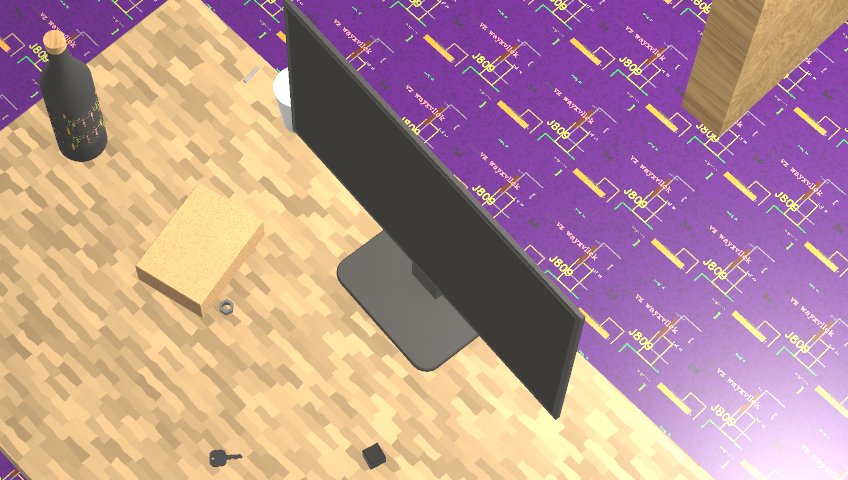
The bottle seen at 71,102 lies at a distance from the box seen at 200,250 of about 1 foot.
Measured from the camera, point 59,423 is 9 feet away.
As far as I can tell, the box seen at 200,250 is 9 feet from the camera.
The range from the camera to the monitor seen at 427,234 is 9 feet.
The key seen at 221,458 and point 222,259 sit about 1 foot from each other.
Along the camera's viewing axis, the key seen at 221,458 is 9 feet out.
The distance of the monitor seen at 427,234 from point 350,377 is about 1 foot.
